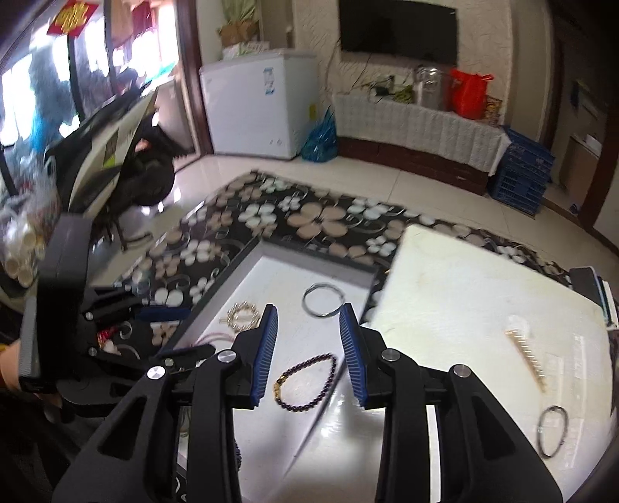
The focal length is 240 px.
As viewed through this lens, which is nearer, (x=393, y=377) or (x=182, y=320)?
(x=393, y=377)

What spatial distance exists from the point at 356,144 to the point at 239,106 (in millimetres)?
920

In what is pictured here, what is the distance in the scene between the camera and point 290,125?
4.903ft

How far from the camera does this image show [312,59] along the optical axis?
138.4cm

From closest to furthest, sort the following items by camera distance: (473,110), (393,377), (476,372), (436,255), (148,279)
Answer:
(393,377)
(476,372)
(436,255)
(148,279)
(473,110)

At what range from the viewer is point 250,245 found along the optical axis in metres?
0.319

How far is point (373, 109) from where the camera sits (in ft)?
4.238

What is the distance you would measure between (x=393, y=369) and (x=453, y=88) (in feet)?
5.620

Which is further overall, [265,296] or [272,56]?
[272,56]

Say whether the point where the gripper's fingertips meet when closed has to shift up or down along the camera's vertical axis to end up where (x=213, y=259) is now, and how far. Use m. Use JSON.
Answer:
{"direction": "up", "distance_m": 0.029}

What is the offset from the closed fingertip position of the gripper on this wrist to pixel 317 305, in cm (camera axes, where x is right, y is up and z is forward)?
(1.3, -2.6, 15.4)

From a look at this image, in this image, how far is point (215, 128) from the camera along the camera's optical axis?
1.729m

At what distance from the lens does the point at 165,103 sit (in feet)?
5.505

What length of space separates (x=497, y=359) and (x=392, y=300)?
4.06 inches

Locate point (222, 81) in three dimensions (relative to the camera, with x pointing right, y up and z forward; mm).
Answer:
(-634, 1309, 1378)

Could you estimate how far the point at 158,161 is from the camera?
46.45 inches

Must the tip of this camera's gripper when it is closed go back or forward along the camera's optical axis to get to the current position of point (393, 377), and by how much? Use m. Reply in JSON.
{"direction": "back", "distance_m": 0.063}

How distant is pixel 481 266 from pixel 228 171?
177.3 centimetres

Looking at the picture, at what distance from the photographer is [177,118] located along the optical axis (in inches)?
69.59

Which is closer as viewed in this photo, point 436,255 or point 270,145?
point 436,255

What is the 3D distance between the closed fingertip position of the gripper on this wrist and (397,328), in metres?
0.072

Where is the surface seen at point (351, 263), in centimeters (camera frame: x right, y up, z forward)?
(5.6, -1.1, 28.6)

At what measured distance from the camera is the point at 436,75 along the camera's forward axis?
3.244 feet

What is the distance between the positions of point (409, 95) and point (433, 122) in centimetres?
28.4

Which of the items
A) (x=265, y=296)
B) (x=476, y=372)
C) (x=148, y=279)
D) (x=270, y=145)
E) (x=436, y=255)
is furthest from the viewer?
(x=270, y=145)

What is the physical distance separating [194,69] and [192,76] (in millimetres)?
58

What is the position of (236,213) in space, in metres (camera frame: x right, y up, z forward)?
(-0.133, 0.080, 0.441)
